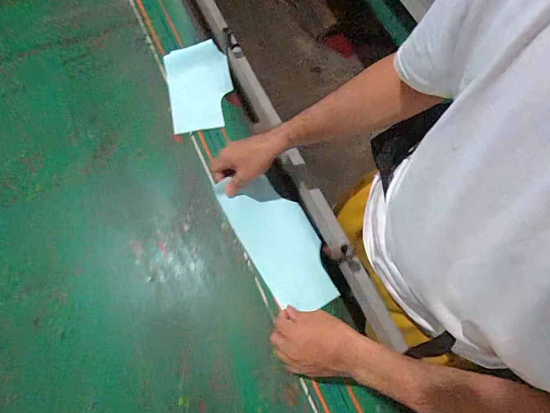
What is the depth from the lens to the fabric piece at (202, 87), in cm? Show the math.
Edges: (195, 44), (208, 129)
Real size parallel to the image plane ≈ 21.0 cm
Size in the image = √((208 − 195)² + (129 − 44)²) = 86 px
Focal length ≈ 320 px
Distance from the camera = focal length × real size / size in the image = 320 × 21.0 / 86 = 78.1 cm
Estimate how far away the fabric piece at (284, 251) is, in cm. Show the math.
Edges: (228, 178), (305, 311)
Real size parallel to the image plane ≈ 28.0 cm
Size in the image = √((305 − 228)² + (311 − 178)²) = 154 px
Distance from the camera = focal length × real size / size in the image = 320 × 28.0 / 154 = 58.2 cm
